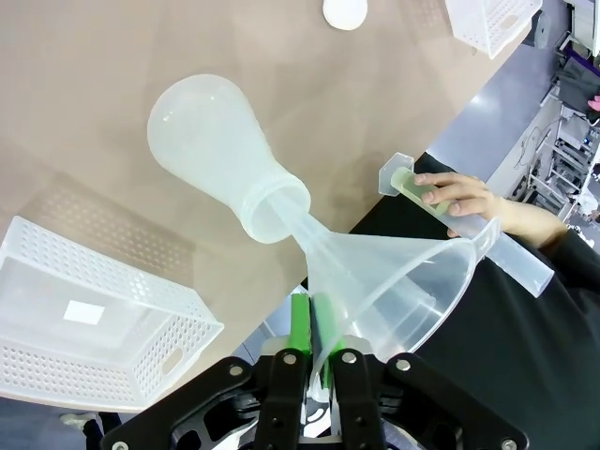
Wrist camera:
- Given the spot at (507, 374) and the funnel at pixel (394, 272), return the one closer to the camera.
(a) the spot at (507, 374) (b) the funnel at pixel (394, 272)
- (b)
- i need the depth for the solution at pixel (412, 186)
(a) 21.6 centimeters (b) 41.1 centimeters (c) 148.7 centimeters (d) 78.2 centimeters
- (b)
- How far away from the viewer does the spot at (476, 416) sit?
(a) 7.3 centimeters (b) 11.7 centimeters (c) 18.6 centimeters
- (a)
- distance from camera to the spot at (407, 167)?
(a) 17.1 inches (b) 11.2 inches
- (a)
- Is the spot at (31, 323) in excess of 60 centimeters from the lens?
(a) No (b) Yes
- (a)
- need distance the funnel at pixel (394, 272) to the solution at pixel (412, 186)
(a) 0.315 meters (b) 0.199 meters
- (a)
